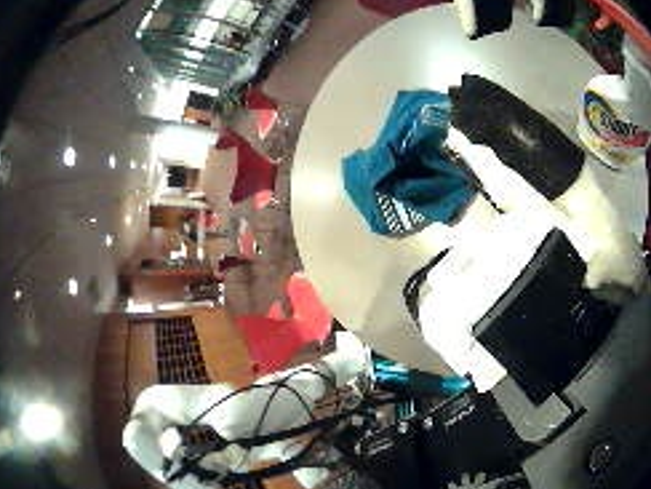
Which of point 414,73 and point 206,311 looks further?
point 206,311

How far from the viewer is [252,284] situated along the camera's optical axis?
10.688 ft

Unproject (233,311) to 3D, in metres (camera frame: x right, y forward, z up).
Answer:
(-2.058, 4.218, -1.448)

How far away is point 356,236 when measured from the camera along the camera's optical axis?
49.8 cm

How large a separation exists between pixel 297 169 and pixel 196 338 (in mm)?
4034

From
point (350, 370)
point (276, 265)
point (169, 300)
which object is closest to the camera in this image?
point (350, 370)

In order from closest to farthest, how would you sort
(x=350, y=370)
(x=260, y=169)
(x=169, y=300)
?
(x=350, y=370)
(x=260, y=169)
(x=169, y=300)

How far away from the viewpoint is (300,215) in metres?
0.703

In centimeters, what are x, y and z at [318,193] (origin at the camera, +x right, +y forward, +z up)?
(-2.2, 62.2, 15.7)

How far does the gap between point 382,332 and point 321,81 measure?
259.1 cm

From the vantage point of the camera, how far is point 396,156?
0.288m

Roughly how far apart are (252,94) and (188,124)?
3632 millimetres

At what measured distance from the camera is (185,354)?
2876 millimetres

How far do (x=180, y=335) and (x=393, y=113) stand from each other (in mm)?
4537

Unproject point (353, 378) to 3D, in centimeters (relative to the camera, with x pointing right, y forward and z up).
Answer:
(7.5, 54.1, -40.4)

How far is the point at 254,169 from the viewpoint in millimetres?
1477

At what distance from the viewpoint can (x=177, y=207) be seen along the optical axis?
4.394 metres

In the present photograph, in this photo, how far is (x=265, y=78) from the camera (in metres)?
3.215

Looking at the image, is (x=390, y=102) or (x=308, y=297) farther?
(x=308, y=297)

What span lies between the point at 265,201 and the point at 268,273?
1.309m

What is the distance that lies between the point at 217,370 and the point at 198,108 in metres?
5.216

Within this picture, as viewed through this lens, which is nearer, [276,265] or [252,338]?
[252,338]

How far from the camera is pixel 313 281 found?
63.7 centimetres
